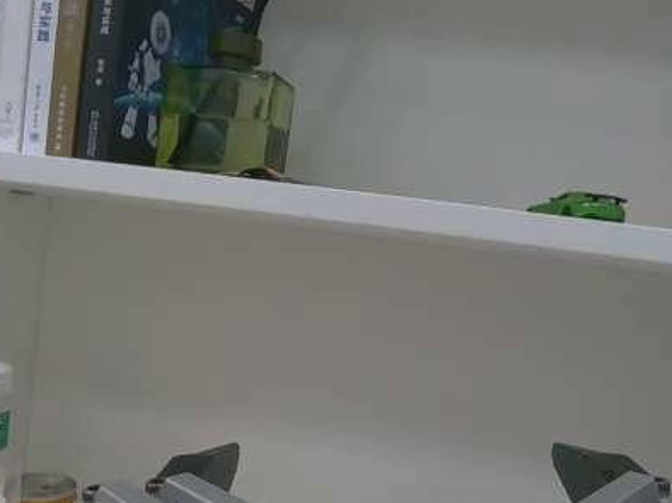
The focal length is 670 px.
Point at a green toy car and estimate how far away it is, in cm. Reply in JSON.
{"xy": [577, 202], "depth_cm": 42.3}
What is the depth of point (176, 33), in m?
0.505
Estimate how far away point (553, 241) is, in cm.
35.7
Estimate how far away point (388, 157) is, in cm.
60.8
